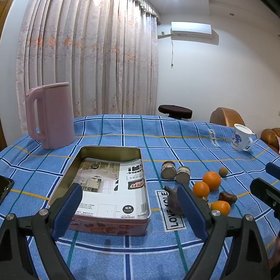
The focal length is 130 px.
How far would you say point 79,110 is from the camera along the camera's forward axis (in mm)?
1170

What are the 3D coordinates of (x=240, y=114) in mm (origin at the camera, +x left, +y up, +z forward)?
(-2021, 537, 2056)

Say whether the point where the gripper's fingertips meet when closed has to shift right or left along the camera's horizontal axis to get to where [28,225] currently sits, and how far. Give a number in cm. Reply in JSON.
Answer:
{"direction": "left", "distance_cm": 5.4}

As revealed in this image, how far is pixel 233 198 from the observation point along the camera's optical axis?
0.659 feet

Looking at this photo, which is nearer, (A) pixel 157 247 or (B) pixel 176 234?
(A) pixel 157 247

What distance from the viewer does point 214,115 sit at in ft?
6.01

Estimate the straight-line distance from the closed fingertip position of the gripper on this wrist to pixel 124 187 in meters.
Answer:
0.14

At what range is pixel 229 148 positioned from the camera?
1.587ft

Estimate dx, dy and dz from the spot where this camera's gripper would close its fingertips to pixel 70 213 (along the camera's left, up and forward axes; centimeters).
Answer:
(3.7, -0.9, -5.4)

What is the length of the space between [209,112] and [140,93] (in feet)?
4.67

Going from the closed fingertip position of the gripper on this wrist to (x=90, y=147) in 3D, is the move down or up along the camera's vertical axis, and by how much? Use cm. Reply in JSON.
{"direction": "up", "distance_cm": 2.6}

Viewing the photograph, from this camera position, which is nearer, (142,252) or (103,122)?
(142,252)

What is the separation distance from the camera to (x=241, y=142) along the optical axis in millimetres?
450

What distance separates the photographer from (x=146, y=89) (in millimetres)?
2245

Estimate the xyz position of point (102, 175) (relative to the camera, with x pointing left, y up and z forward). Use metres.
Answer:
(0.084, -0.081, 0.285)

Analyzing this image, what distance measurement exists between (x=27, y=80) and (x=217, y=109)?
218.5 centimetres

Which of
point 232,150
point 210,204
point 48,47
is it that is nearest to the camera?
point 210,204

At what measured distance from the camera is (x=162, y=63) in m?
2.43

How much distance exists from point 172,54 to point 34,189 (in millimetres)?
2940

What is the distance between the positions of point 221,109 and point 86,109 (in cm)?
165.1

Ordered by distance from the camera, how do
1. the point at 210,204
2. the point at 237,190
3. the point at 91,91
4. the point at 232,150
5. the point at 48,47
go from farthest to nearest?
the point at 91,91 → the point at 48,47 → the point at 232,150 → the point at 237,190 → the point at 210,204

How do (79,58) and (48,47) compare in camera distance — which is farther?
(79,58)

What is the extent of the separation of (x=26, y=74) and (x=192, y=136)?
42.20 inches

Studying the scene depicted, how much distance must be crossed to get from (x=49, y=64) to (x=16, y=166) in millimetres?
882

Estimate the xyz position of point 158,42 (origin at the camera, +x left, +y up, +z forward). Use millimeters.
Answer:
(-452, 2079, 2253)

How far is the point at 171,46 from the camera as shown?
86.52 inches

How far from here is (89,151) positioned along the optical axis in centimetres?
32.3
